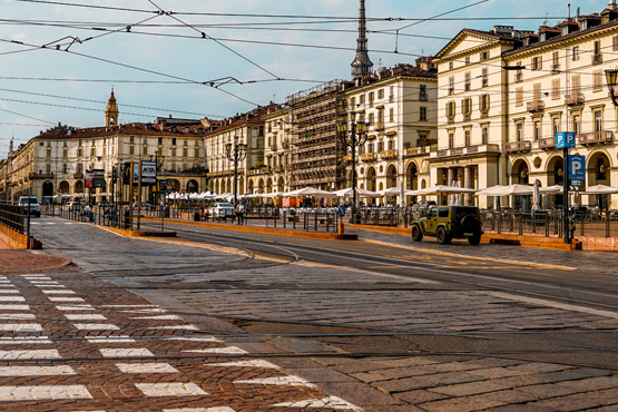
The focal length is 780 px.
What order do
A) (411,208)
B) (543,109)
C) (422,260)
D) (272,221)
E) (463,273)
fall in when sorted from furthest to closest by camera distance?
(543,109) > (272,221) > (411,208) > (422,260) > (463,273)

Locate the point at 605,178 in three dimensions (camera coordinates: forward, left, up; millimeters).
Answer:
(63351, -23481, 2248)

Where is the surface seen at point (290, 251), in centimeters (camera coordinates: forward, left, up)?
(2486, 62, -142)

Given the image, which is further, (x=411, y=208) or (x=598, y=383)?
(x=411, y=208)

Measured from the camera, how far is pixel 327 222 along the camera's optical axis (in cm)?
4159

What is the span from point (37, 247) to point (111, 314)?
43.2 feet

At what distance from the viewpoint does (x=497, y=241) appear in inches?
1326

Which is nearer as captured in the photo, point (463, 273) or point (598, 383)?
point (598, 383)

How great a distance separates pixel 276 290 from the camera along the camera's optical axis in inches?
522

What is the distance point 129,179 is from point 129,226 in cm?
226

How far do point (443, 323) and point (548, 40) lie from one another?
63928 mm

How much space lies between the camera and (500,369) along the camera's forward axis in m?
7.10

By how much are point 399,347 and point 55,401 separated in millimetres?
3740

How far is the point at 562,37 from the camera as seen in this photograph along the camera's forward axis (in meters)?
66.5

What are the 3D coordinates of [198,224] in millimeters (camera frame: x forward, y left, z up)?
(50921, 7276, -1197)

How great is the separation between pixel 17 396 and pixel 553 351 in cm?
519

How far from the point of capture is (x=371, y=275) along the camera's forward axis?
16.6 meters

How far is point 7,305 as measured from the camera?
33.3 ft

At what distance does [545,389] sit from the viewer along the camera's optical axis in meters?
6.38

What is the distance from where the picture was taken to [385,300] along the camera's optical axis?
12.1m

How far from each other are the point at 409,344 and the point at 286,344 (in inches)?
50.3

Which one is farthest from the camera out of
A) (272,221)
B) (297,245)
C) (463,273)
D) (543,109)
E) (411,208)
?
(543,109)
